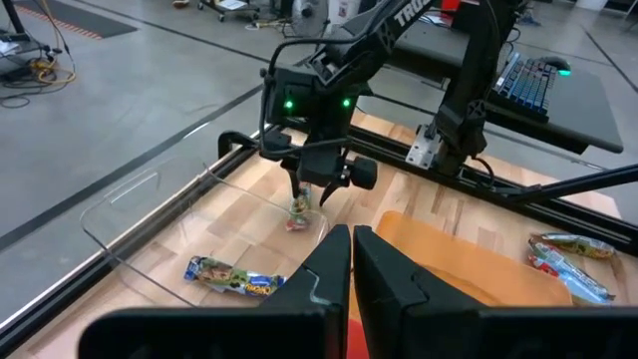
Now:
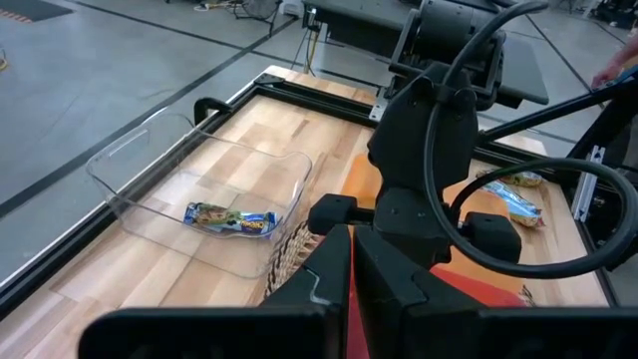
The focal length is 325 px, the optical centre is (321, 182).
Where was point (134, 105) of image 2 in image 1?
[179, 119]
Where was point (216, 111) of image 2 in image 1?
[240, 145]
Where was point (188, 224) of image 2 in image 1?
[189, 280]
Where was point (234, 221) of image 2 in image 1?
[238, 284]
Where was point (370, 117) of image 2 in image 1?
[407, 159]
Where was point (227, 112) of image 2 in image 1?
[251, 147]
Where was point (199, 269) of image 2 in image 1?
hidden
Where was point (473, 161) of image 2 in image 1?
[525, 219]
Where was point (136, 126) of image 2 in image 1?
[178, 139]
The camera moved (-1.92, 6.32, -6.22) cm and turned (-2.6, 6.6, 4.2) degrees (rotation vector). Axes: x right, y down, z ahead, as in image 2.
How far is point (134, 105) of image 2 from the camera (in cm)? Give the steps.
In image 1: (179, 119)
Lens distortion: small
Without the rotation = (179, 119) rotated by (2.6, -6.6, -4.2) degrees = (125, 112)
Disparity in x = 125 − 134 = -9 px, too small to triangulate
Estimated depth ≈ 219.7 cm
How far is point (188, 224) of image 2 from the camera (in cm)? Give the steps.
In image 1: (189, 280)
Lens distortion: small
Without the rotation = (189, 280) rotated by (2.6, -6.6, -4.2) degrees = (153, 280)
Disparity in y = 280 − 224 = 56 px
Pixels from centre = 280 − 182 = 98 px
Depth = (focal length × move down − pixels from centre × move ahead) / disparity = (325 × 6.32 − 98 × (-6.22)) / 56 = (2054 − (-609.56)) / 56 = 2663.56 / 56 = 47.6 cm
